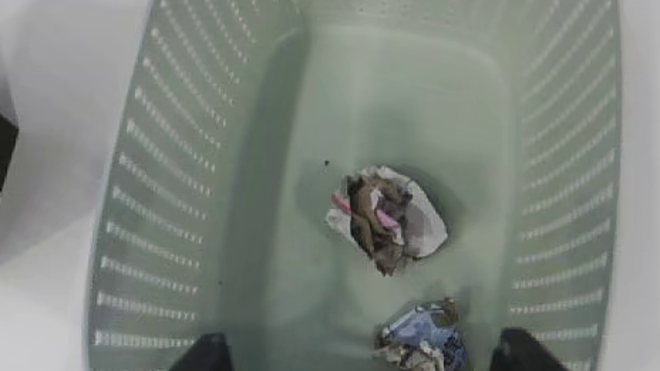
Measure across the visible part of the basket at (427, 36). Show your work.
Real span: about 15.7 cm
Edge pixels: (112, 162), (615, 207)
Apparent span = sqrt((615 - 112)^2 + (207 - 162)^2) = 505 px
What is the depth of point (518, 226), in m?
0.294
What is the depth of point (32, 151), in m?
0.314
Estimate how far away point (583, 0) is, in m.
0.250
